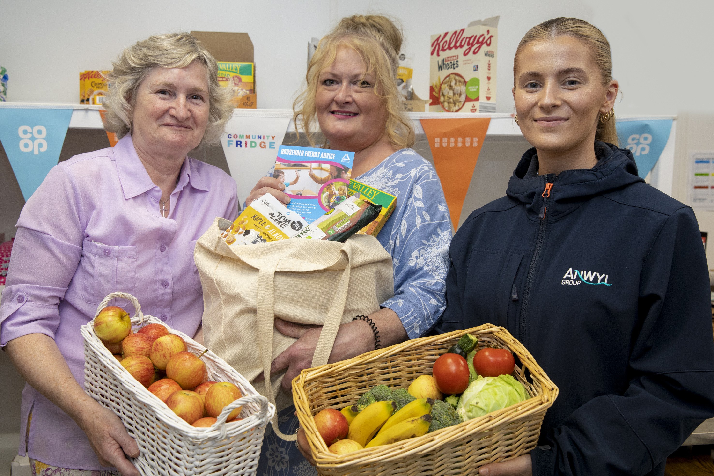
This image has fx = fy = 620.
Operator: Tell me the width of the cream canvas tote bag at (284, 297) in the real world.
A: 31 inches
B: 63 inches
C: 15 inches
D: 7 inches
Robot: C: 15 inches
Operator: what length is the cardboard carton on shelf at (233, 64)
A: 3 inches
B: 6 inches
C: 2 inches
D: 11 inches
Robot: D: 11 inches
